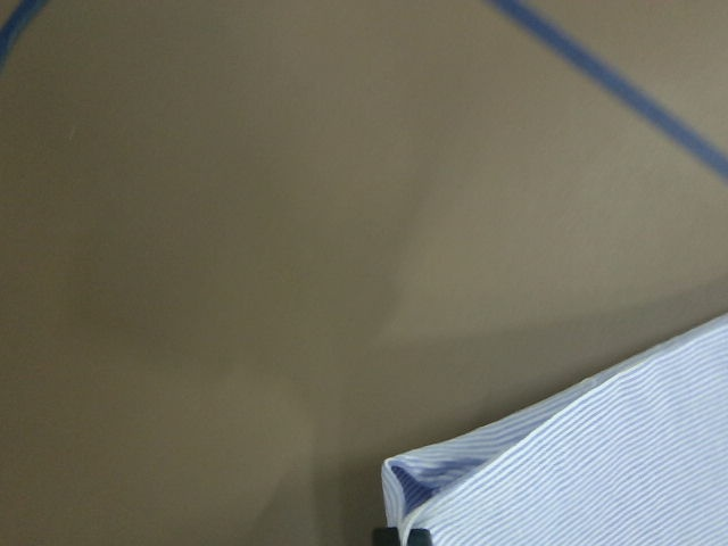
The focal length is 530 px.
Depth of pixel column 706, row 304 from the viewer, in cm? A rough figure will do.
23
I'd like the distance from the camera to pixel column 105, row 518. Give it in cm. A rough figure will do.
19
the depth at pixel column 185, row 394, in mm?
199
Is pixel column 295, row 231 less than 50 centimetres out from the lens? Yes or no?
Yes
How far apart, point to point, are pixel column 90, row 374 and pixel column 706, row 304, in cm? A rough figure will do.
25
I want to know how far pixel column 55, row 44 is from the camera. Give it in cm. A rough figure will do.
20
